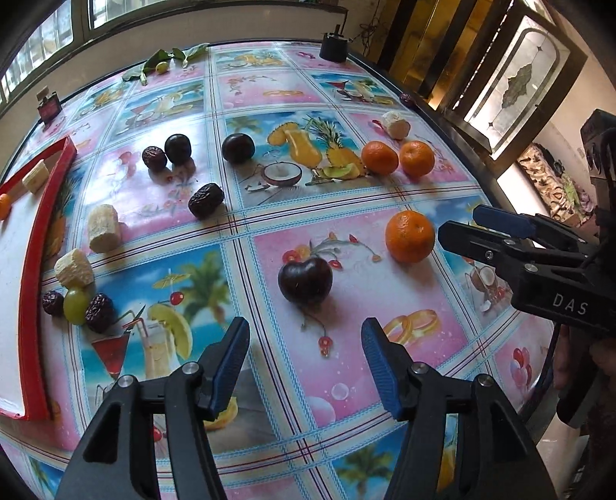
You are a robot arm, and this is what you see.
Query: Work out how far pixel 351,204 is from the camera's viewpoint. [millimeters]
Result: 180 mm.
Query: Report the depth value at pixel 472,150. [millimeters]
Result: 271 mm.
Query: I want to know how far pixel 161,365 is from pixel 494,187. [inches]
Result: 15.7 in.
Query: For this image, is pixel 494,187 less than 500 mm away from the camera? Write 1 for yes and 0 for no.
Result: 1
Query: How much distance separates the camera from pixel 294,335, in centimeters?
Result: 13.1 cm.
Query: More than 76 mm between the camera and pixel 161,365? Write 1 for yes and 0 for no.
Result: 1
